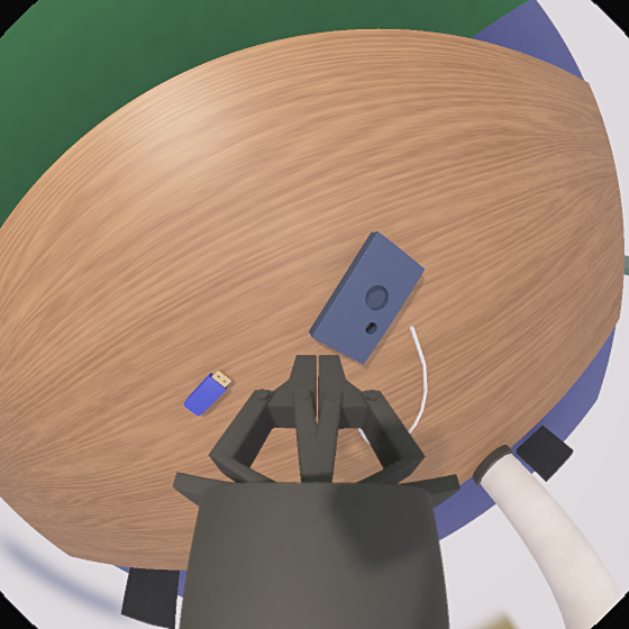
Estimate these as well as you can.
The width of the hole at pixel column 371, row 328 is 0.010 meters.
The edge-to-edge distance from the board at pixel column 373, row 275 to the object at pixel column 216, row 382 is 0.075 meters.
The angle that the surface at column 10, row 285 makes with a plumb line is 90 deg.
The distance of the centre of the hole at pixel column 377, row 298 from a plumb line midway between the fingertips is 0.062 meters.
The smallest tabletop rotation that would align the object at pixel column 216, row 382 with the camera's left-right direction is 43 deg.
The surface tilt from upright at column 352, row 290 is 90 deg.
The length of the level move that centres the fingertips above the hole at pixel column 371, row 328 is 0.058 meters.
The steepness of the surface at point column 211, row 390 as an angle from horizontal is 0 deg.
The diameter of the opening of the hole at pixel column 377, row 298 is 0.020 meters.
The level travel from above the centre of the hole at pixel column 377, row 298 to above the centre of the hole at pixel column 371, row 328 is 0.024 meters.
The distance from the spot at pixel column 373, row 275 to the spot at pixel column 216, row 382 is 0.149 meters.
